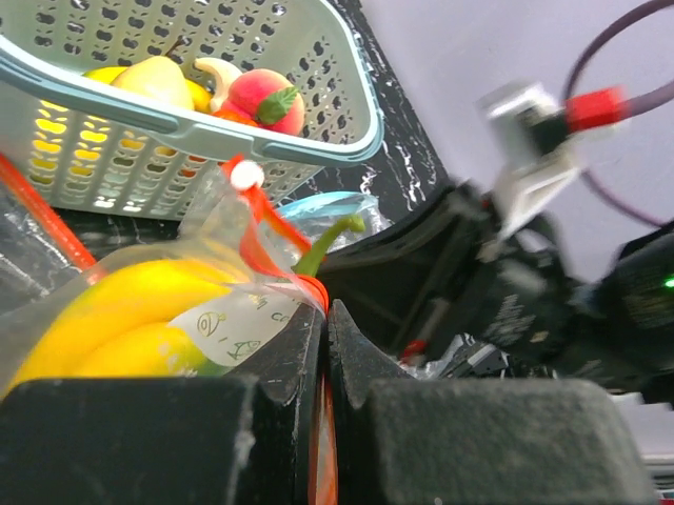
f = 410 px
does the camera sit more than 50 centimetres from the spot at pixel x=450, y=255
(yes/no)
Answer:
No
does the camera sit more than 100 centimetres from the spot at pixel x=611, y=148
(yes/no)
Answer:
No
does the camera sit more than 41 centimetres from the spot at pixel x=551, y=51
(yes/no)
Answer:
Yes
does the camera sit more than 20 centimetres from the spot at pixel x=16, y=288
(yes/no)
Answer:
Yes
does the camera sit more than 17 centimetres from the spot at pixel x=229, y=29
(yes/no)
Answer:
Yes
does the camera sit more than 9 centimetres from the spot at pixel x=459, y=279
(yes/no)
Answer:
Yes
